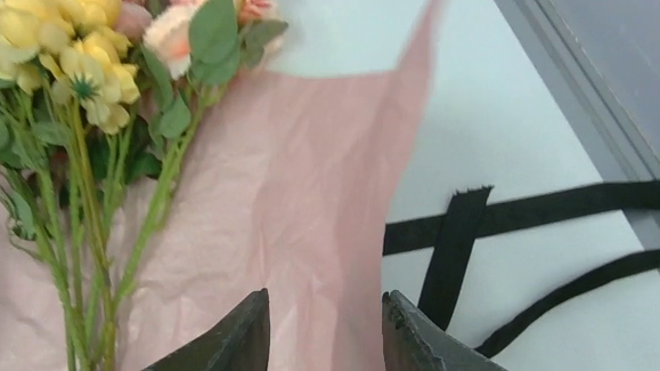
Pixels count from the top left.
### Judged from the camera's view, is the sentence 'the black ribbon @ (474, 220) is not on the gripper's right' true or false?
false

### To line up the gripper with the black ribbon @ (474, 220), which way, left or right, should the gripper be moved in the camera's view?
right

